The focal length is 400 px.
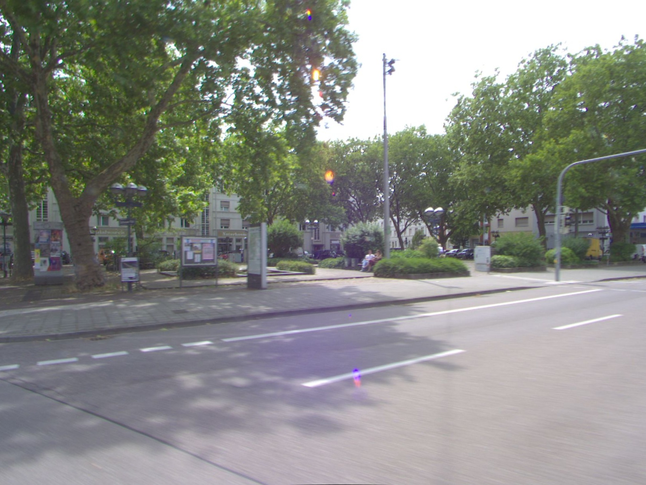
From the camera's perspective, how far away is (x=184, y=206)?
986 inches

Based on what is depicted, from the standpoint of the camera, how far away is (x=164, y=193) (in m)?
22.5

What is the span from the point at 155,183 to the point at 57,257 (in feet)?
19.9

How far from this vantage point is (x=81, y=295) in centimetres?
1440

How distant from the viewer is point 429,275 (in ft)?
65.6

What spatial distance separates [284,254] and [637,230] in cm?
5863

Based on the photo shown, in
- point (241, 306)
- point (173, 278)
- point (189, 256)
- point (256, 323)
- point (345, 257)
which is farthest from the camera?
point (345, 257)

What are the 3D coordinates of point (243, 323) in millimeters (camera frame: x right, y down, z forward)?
(-1854, 1824, 9319)

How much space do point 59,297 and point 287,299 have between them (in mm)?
7964

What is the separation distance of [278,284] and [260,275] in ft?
8.61

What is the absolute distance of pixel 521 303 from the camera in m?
12.2

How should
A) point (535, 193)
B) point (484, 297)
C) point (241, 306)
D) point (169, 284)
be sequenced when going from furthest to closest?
1. point (535, 193)
2. point (169, 284)
3. point (484, 297)
4. point (241, 306)

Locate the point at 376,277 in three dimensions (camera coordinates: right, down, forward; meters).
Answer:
(2.98, 1.82, 21.65)

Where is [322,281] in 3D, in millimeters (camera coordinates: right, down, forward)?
(8, 1822, 19370)

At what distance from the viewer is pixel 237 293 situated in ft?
45.1

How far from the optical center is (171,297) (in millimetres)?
12593

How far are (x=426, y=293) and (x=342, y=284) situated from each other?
13.1 feet

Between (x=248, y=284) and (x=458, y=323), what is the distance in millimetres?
10957

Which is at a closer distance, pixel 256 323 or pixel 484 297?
pixel 256 323

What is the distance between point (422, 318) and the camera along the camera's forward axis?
31.6 ft

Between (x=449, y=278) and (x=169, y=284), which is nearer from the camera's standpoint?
(x=169, y=284)

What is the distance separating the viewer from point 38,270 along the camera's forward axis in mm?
18268
